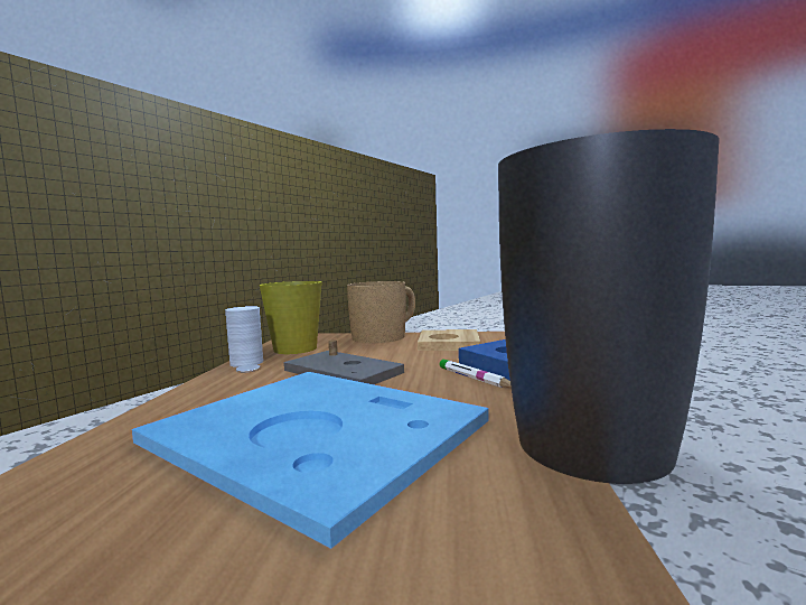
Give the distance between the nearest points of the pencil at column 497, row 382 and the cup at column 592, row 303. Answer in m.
0.05 m
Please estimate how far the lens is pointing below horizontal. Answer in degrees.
7°
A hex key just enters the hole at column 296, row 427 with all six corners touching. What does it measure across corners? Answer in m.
0.05 m
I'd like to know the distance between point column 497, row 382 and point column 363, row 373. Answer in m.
0.11 m
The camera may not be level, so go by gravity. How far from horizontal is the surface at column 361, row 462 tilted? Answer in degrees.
0°
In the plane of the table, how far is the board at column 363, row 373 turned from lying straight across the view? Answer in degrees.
39°
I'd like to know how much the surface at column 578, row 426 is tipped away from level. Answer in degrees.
83°
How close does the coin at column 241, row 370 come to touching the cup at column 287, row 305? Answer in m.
0.05 m
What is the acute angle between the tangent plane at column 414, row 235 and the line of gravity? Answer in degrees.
0°
